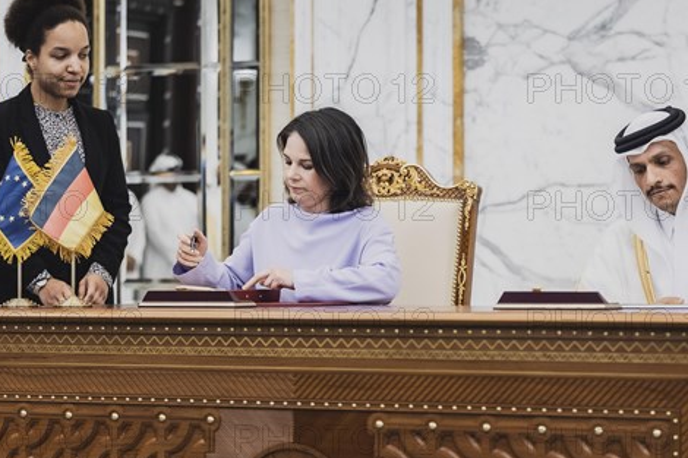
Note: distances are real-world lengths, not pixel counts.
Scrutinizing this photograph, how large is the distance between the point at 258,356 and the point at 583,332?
32.0 inches

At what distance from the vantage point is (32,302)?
7728mm

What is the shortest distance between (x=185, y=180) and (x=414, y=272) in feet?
11.7

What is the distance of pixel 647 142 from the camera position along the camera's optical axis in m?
7.93

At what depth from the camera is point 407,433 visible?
18.9 feet

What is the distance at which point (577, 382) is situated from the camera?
18.3 feet

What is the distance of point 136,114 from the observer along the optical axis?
39.4 ft

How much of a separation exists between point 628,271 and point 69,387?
2.37 m

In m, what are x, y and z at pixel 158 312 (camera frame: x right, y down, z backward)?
(-0.43, 0.19, -6.23)

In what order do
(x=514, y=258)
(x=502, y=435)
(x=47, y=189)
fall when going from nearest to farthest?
1. (x=502, y=435)
2. (x=47, y=189)
3. (x=514, y=258)

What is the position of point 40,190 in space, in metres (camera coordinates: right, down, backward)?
(-0.82, -0.10, -7.29)

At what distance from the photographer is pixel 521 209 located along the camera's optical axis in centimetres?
1079

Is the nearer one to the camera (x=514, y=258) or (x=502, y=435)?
(x=502, y=435)

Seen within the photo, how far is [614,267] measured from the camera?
8.14 metres

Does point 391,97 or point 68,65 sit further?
point 391,97

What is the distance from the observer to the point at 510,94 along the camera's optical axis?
1084 centimetres

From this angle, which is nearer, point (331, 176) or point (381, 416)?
point (381, 416)

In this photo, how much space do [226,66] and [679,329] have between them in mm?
6533

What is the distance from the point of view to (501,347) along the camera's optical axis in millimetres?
5704

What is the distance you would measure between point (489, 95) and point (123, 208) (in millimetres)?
2729

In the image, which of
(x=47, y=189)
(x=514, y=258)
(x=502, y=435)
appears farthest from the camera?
(x=514, y=258)

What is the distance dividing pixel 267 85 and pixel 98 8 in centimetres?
95

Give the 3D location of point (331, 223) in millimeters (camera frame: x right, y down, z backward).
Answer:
(-37, -17, -8046)
